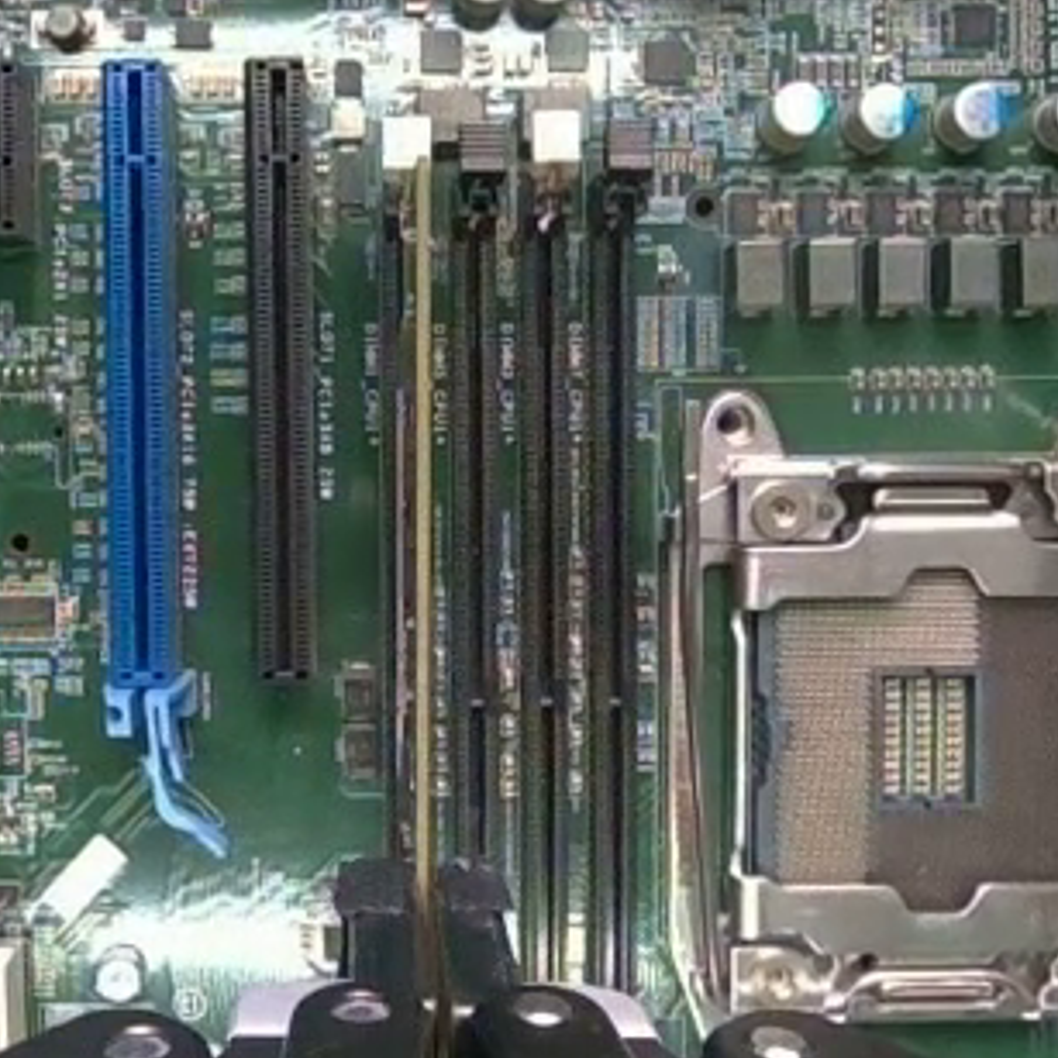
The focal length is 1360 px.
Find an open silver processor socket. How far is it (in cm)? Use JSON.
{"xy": [932, 725], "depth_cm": 20.3}
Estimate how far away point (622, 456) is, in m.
0.20
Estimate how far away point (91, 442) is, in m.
0.20
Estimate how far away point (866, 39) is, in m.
0.20
